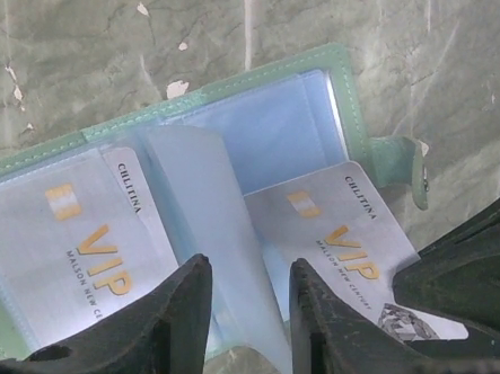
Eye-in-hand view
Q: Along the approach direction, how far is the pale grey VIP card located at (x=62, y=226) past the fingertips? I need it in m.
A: 0.016 m
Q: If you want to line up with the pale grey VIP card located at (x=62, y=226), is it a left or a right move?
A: Left
